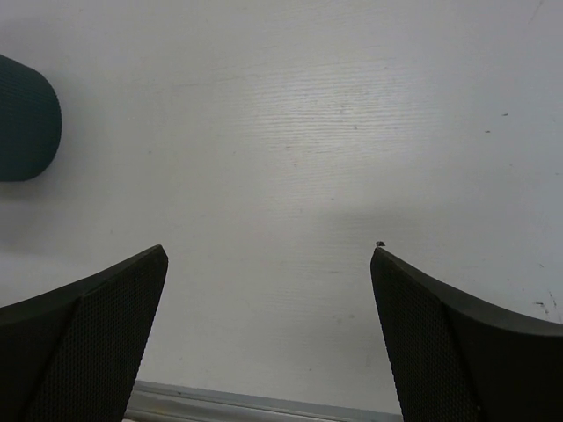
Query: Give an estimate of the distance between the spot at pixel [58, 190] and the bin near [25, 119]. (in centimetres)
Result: 10.3 centimetres.
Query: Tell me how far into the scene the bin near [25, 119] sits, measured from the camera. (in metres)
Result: 0.419 metres.
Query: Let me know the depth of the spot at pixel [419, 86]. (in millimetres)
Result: 348 millimetres.
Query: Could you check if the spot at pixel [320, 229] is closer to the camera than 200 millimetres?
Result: No.
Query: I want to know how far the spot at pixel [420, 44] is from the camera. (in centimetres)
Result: 34.6 centimetres.
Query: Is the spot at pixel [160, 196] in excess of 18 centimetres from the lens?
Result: Yes.
